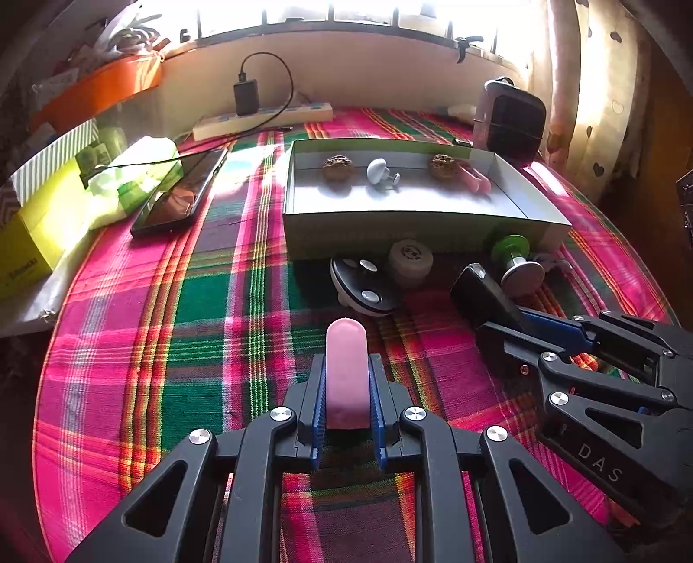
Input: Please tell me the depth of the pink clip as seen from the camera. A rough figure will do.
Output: About 10 cm
